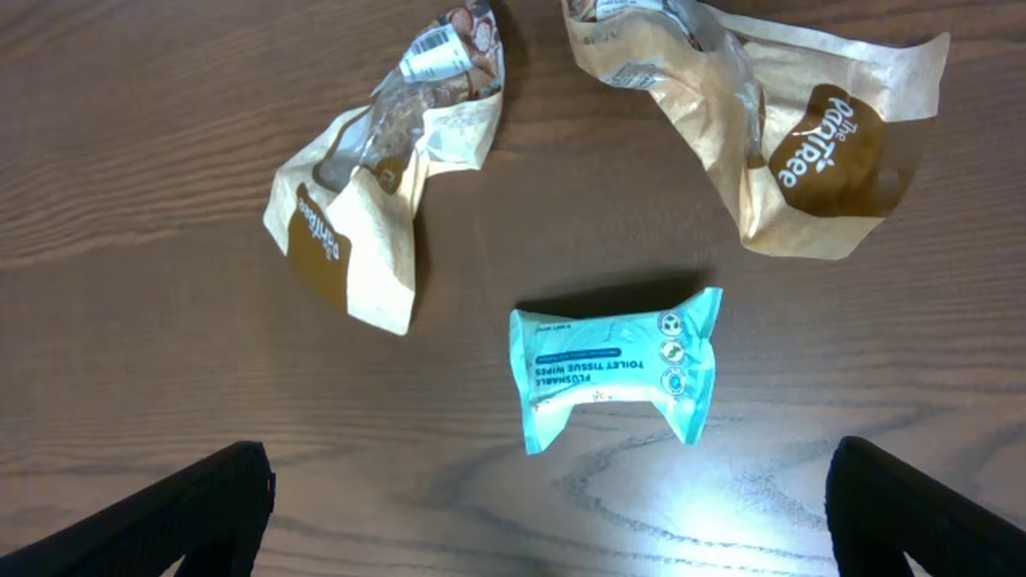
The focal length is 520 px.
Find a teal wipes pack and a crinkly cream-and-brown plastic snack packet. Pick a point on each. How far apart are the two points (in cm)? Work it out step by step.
Teal wipes pack: pixel (632, 358), depth ≈ 27.5 cm
Crinkly cream-and-brown plastic snack packet: pixel (799, 106), depth ≈ 25.9 cm
Difference in the image plane ≈ 15.1 cm
Depth difference = 27.5 - 25.9 = 1.6 cm
Distance = sqrt(difference in the image plane^2 + depth difference^2) = sqrt(15.1^2 + 1.6^2) = 15.2 cm
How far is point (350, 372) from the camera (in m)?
0.38
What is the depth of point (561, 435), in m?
0.33
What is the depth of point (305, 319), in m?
0.39
